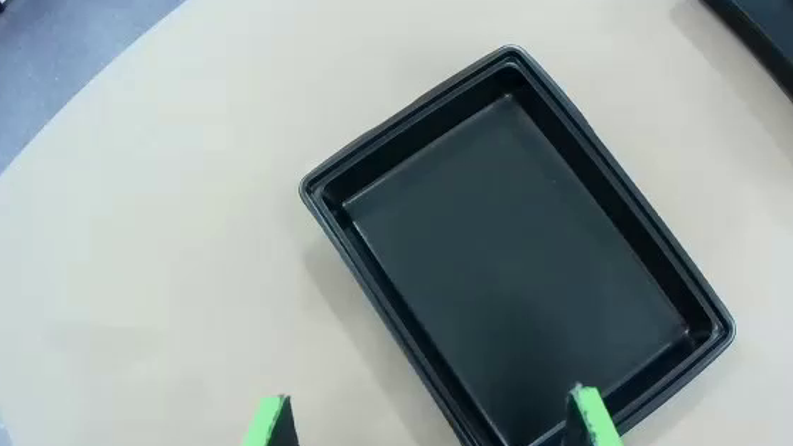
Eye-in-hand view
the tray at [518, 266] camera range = 26.2 centimeters
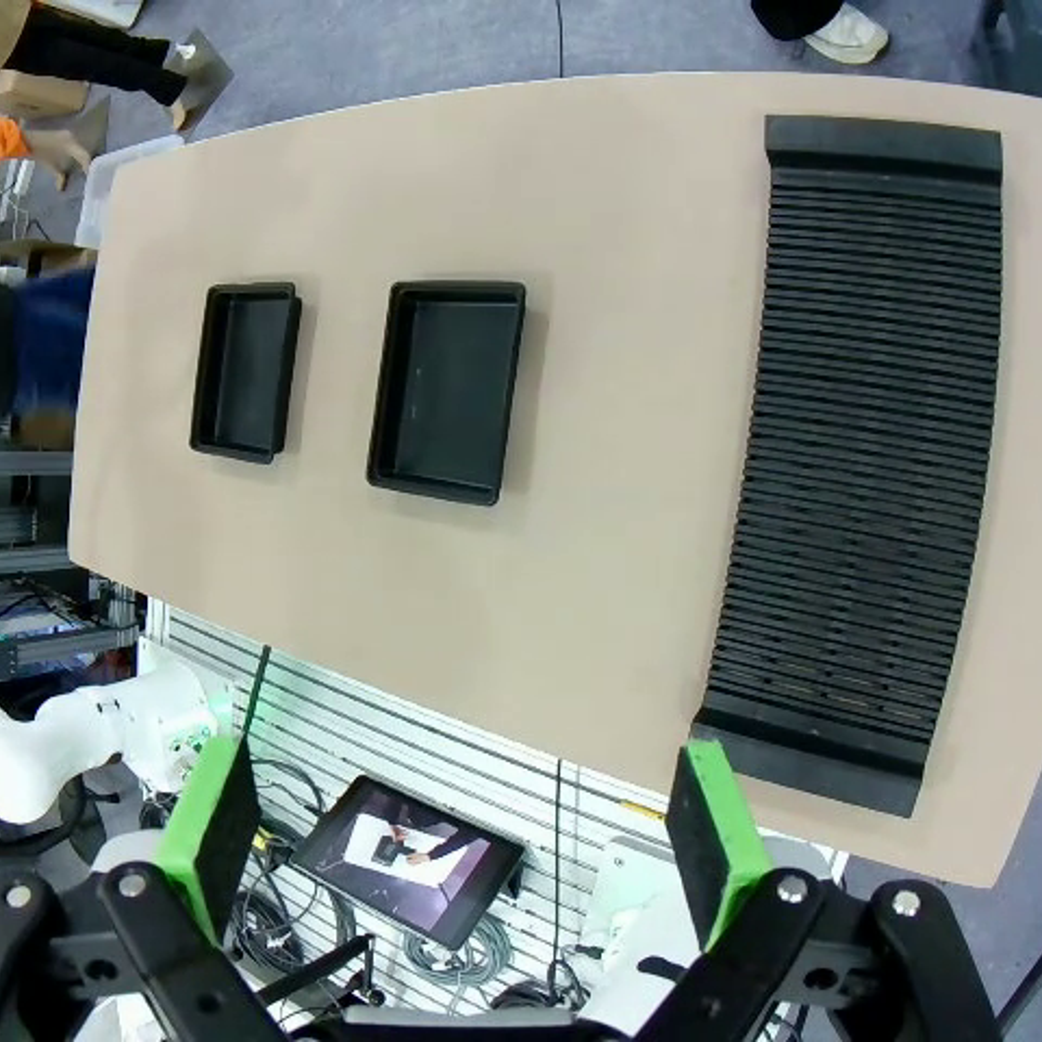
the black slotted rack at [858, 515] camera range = 49.1 centimeters
